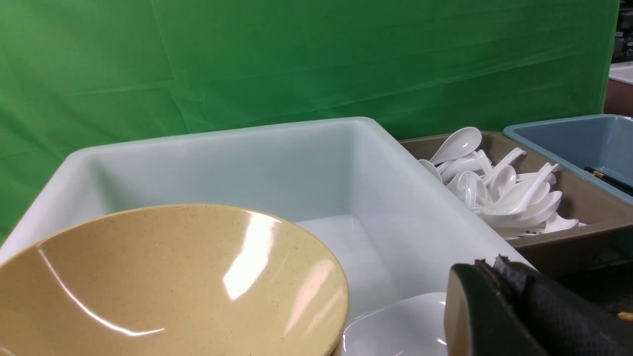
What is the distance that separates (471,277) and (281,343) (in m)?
0.222

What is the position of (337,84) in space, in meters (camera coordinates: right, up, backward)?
(0.028, 0.145, -0.652)

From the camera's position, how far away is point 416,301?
36.8 centimetres

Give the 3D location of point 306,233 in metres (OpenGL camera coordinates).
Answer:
(-0.009, -0.038, -0.341)

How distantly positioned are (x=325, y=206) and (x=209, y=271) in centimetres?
32.9

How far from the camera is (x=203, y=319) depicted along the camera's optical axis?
34.5 centimetres

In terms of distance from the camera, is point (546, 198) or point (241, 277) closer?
point (241, 277)

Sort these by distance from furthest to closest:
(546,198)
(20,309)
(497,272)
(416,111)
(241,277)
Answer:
1. (416,111)
2. (546,198)
3. (241,277)
4. (20,309)
5. (497,272)

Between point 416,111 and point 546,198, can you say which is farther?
point 416,111

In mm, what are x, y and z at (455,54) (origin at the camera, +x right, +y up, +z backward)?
(206, 194, -672)

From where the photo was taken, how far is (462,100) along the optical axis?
0.710 m

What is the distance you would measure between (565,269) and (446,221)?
0.220 metres

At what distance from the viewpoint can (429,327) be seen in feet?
1.184

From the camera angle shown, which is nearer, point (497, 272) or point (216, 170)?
point (497, 272)

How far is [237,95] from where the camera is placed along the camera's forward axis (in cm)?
62.8

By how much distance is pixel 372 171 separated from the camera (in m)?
0.580

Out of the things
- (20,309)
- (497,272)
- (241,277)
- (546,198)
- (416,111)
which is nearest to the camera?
(497,272)

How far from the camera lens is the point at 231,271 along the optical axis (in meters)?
0.361

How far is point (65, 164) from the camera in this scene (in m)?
0.539

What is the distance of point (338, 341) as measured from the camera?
241mm

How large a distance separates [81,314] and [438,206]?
299 mm

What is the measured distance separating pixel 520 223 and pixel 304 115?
0.327m

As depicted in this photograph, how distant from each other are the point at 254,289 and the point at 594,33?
687 millimetres
